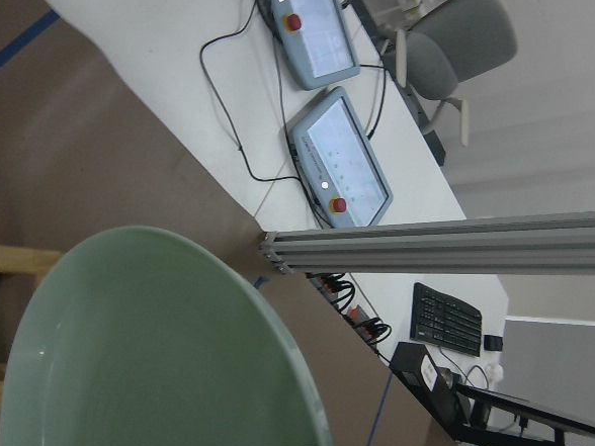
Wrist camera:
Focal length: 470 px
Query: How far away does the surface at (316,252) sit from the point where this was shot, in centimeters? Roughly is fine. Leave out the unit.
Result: 61
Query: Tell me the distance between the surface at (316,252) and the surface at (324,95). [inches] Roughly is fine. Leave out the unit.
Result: 15
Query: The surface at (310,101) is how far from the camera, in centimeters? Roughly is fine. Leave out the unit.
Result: 84
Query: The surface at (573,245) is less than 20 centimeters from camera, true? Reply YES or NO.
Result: NO.
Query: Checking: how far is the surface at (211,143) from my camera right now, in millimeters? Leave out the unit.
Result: 679
